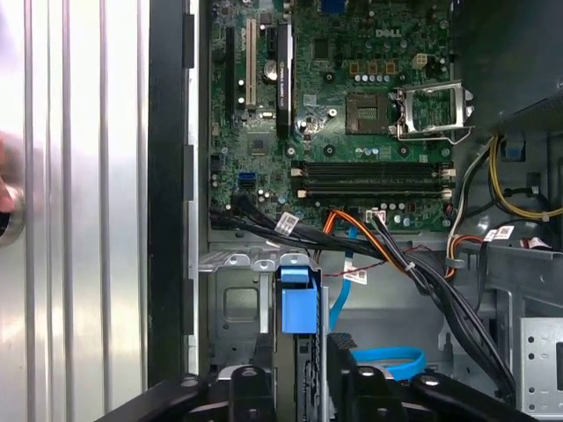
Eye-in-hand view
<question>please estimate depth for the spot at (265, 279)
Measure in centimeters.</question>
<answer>About 21.2cm.</answer>
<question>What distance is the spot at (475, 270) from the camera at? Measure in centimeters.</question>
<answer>About 30.7cm.</answer>
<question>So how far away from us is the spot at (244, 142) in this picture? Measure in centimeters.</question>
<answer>About 35.1cm.</answer>
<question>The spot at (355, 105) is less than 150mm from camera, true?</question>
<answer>No.</answer>
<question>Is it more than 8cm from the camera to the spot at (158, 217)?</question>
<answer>Yes.</answer>
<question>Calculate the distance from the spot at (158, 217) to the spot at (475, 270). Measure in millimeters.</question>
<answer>About 271mm.</answer>
